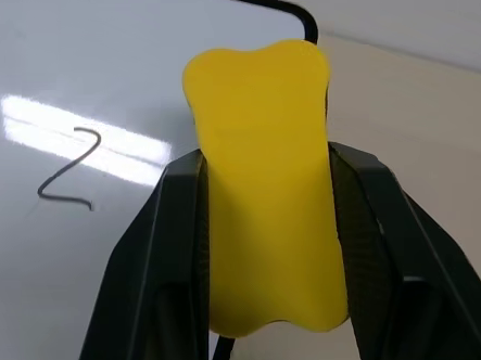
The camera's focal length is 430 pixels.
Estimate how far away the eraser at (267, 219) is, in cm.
9.8
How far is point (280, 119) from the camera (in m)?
0.098
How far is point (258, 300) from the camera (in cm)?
8.9
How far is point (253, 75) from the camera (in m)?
0.104
